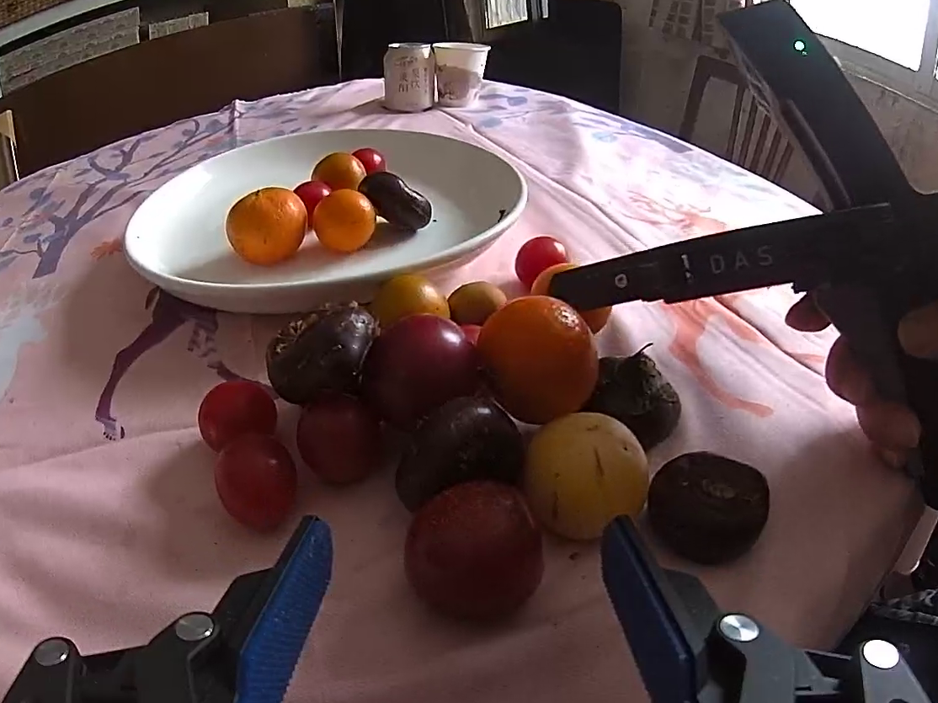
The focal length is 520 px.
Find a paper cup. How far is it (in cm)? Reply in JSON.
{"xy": [461, 72], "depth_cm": 56.7}
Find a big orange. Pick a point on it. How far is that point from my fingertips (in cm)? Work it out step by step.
Where the fingertips would meet: pixel (464, 531), depth ≈ 13.1 cm
Big orange: pixel (538, 359), depth ≈ 16.5 cm
Forward = object depth − fingertip depth = 16.5 − 13.1 = 3.4 cm
Right of the fingertips ≈ 2.4 cm
Down from the fingertips ≈ -4.7 cm
Distance = √(forward² + right² + down²) = √(3.4² + 2.4² + (-4.7)²) = 6.3 cm
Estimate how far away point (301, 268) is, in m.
0.275
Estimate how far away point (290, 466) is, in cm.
16.3
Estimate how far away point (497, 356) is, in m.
0.169
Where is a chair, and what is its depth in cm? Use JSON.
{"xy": [743, 113], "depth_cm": 81.5}
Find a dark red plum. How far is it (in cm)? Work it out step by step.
Location: (473, 548)
Edge pixels: (404, 553), (542, 553)
Apparent span = 542 − 404 = 138 px
True span ≈ 3.7 cm
Depth = focal length × true span ÷ apparent span = 520 × 3.7 ÷ 138 = 13.9 cm
